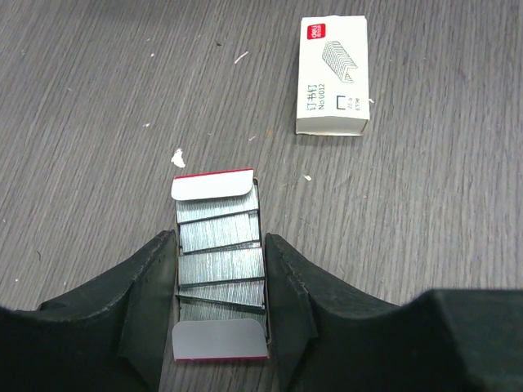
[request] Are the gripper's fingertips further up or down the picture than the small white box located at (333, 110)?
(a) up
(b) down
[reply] b
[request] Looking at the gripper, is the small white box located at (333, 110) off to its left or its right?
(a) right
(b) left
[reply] a
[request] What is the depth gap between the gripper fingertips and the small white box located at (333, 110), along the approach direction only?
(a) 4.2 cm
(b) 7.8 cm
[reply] a
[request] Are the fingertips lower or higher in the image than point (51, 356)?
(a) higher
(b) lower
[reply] a
